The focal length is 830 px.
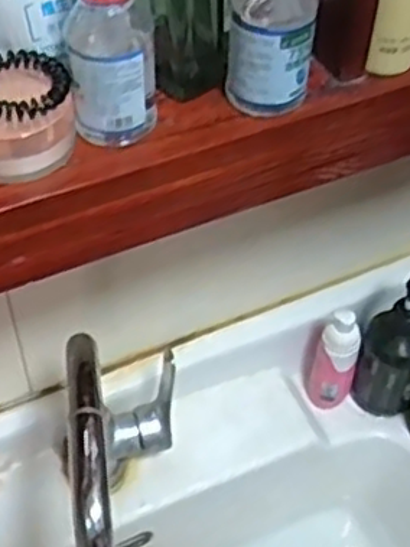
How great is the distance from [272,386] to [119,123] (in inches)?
17.80

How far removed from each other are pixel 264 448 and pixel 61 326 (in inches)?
8.84

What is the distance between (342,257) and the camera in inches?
33.13

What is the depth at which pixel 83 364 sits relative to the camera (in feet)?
1.758

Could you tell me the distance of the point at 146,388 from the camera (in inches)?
30.13

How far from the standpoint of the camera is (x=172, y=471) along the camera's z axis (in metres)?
0.762

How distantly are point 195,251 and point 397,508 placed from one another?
1.094 feet

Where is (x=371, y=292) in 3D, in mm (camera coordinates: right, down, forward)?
(172, 19, 861)

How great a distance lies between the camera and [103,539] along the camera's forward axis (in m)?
0.482

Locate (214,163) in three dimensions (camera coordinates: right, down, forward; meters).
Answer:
(0.005, -0.060, 0.454)

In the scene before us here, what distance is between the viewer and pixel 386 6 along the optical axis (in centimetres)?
45.2

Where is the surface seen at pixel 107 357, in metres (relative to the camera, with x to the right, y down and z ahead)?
(-0.088, 0.075, 0.744)

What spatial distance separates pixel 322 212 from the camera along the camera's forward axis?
816 mm

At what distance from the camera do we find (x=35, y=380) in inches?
28.33

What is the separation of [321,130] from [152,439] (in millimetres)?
337

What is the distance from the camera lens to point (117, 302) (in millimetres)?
724

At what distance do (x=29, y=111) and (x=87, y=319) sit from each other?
328mm
